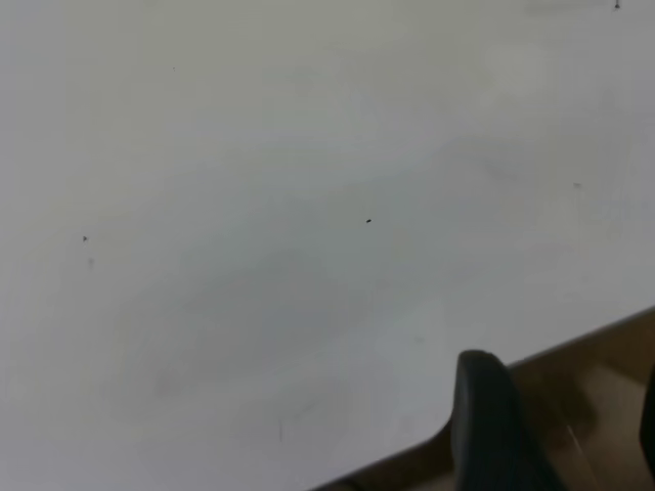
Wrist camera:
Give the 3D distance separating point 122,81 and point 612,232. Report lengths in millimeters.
405 millimetres
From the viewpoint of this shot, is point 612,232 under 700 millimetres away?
yes
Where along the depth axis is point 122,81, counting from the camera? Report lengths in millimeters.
528 millimetres
